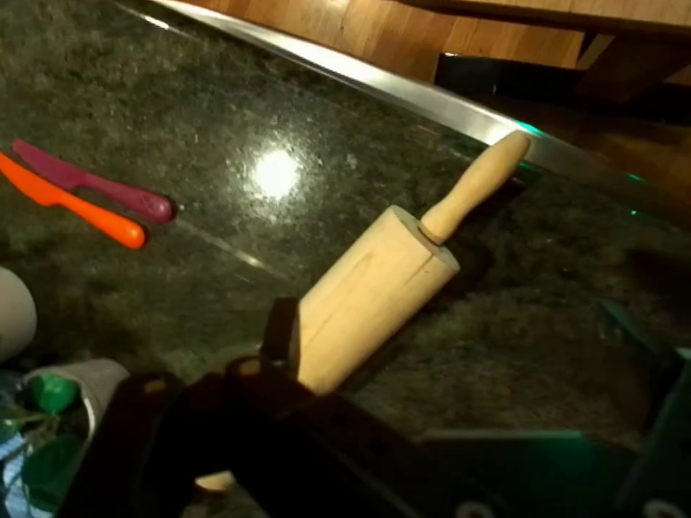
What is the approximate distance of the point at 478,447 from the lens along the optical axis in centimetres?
9.4

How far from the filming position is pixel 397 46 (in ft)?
4.206

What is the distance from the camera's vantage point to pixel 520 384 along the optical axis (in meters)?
0.384

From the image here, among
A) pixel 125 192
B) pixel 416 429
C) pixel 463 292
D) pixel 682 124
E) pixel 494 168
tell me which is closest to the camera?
pixel 494 168

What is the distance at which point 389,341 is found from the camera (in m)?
0.407

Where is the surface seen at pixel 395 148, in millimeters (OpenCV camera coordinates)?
(36, -80, 384)

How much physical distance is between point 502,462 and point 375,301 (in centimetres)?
24.7

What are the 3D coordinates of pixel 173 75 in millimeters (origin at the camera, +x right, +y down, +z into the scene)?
(-139, -148, 424)

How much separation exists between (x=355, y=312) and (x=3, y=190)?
0.370 m

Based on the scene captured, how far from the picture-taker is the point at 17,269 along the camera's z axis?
1.632 feet

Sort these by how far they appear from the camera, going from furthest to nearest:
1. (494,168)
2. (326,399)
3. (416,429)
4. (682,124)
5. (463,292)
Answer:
(682,124), (416,429), (463,292), (494,168), (326,399)

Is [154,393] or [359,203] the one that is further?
[359,203]

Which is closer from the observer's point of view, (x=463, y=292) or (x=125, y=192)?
(x=463, y=292)

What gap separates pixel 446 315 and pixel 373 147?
0.444ft

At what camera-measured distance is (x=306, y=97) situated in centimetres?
39.7

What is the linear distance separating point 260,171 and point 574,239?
0.771 ft

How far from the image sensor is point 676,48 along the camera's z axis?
599 mm

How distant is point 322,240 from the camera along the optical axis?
16.12 inches

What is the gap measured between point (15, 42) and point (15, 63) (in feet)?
0.059

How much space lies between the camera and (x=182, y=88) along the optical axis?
423mm

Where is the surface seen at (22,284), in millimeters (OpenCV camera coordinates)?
(-304, 24, 494)

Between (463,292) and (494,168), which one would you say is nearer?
(494,168)

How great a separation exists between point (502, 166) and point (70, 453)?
15.24 inches
